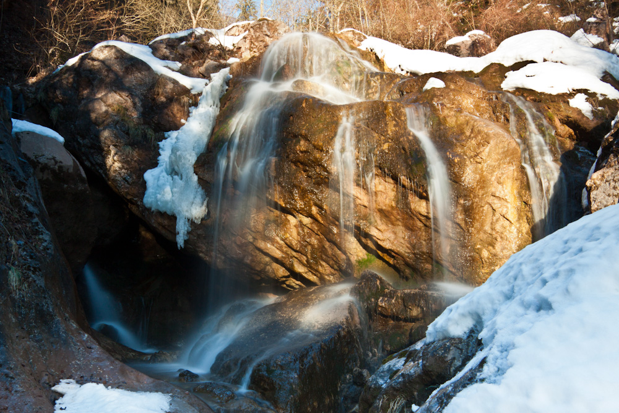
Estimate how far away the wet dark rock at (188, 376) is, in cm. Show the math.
Edges: (178, 376), (199, 376)
True span ≈ 27.5 cm
Span in pixels = 199 − 178 = 21 px
Focal length ≈ 400 px
Depth = focal length × true span ÷ span in pixels = 400 × 27.5 ÷ 21 = 523.8 cm
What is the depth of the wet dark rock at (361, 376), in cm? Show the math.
Edges: (360, 368), (360, 386)
True span ≈ 23.2 cm
Span in pixels = 386 − 368 = 18 px
Depth = focal length × true span ÷ span in pixels = 400 × 23.2 ÷ 18 = 515.6 cm
